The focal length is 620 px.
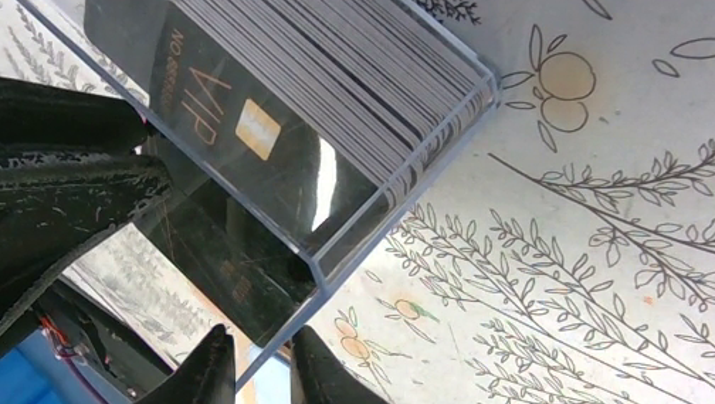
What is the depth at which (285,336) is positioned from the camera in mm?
153

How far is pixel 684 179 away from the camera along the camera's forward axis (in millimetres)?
121

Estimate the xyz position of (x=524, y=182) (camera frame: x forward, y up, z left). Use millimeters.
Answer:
(141, 4, -35)

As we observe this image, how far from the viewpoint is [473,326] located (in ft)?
0.59

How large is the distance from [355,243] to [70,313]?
0.40 m

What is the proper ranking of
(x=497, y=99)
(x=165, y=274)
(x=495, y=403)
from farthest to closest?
(x=165, y=274) → (x=495, y=403) → (x=497, y=99)

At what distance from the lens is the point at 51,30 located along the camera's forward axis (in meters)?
0.22

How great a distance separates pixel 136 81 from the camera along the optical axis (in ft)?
0.67

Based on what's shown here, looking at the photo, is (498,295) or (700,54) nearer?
(700,54)

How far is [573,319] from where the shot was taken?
156 mm

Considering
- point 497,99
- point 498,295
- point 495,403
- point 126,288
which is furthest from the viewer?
point 126,288

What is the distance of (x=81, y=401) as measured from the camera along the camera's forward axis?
0.69 meters

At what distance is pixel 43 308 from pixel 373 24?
0.46m

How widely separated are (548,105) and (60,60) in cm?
18.8

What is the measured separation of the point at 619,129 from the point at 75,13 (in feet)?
0.57

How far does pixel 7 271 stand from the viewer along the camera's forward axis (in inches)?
4.50

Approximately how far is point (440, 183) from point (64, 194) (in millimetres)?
88

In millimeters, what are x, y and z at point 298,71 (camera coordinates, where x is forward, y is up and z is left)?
(111, 23, 11)

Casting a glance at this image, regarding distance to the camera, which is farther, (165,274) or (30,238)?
(165,274)

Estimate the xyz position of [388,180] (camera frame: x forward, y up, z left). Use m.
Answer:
(0.106, 0.003, -0.005)

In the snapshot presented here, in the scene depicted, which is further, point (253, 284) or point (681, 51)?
point (253, 284)

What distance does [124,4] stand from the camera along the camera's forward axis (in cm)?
18.3
